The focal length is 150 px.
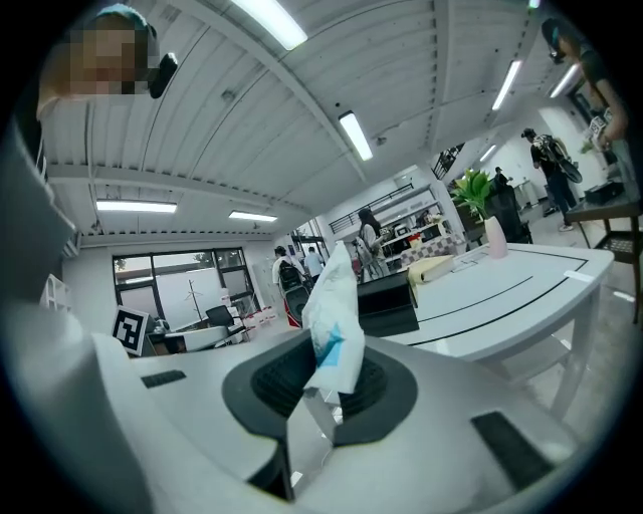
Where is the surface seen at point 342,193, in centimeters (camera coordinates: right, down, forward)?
(63.5, -178.7, 438.2)

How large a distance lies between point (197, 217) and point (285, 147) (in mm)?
2448

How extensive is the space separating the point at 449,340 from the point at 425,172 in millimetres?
4334

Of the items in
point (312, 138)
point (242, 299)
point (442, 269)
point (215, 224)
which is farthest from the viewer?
point (242, 299)

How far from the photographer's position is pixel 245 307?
433.6cm

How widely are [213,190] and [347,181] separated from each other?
3122mm

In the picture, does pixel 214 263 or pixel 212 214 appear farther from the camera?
pixel 214 263

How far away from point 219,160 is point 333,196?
324.0 cm

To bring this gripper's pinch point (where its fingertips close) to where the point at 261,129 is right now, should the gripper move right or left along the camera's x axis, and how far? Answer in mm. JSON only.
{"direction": "left", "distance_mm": 780}

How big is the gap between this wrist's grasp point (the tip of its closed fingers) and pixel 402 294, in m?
0.33

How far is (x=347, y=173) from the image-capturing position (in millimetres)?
3406

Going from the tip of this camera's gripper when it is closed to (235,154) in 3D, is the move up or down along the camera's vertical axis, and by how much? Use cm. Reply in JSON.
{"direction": "up", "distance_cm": 149.0}

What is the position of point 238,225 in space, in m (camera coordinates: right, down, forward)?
(-2.355, -0.768, 3.983)

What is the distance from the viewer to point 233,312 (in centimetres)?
325.1

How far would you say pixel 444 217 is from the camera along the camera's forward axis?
116.18 inches

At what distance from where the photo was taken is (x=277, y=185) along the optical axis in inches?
117.17

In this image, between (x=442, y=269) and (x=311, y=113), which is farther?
(x=311, y=113)

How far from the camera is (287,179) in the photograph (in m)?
2.91

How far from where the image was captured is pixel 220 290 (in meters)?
3.37

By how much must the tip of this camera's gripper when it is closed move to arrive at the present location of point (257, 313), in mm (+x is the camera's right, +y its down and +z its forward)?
(-1705, 1613, 3646)

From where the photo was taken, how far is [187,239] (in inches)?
123.13

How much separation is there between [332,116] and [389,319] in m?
2.57

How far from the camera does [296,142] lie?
205.5 cm

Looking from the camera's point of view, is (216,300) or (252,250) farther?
(252,250)

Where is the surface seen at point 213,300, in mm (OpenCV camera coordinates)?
(-2912, 1316, 3496)

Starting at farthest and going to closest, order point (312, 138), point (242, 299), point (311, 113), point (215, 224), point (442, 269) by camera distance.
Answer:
1. point (242, 299)
2. point (215, 224)
3. point (312, 138)
4. point (311, 113)
5. point (442, 269)

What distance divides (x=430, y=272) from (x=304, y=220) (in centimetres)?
466.4
